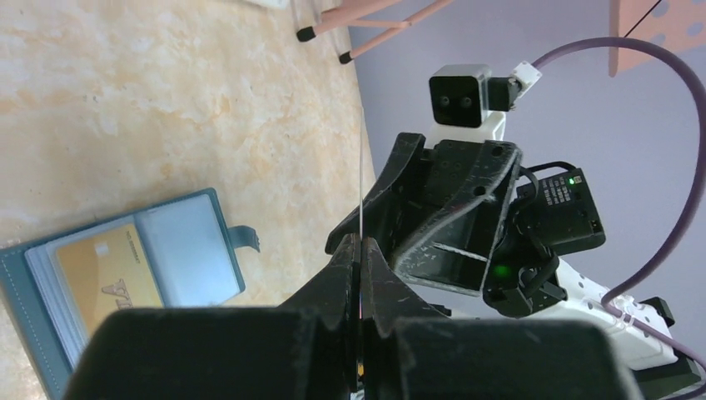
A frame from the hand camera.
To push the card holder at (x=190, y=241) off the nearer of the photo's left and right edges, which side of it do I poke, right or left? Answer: right
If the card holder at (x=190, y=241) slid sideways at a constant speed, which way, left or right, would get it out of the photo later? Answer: right
